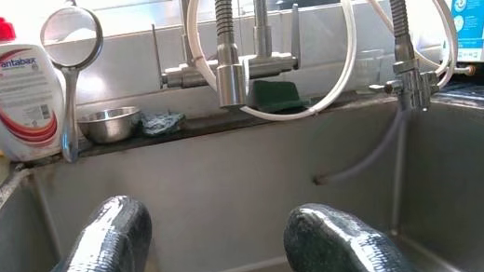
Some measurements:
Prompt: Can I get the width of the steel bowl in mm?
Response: Close to 77 millimeters.

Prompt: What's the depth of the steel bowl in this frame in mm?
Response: The steel bowl sits about 479 millimeters away.

